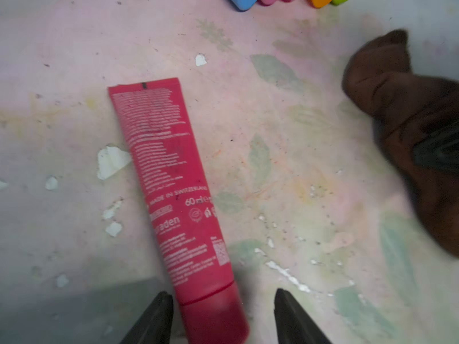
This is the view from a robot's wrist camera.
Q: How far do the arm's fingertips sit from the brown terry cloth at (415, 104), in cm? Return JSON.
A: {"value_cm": 18.8}
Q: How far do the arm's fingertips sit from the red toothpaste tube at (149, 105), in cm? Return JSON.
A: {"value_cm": 10.4}
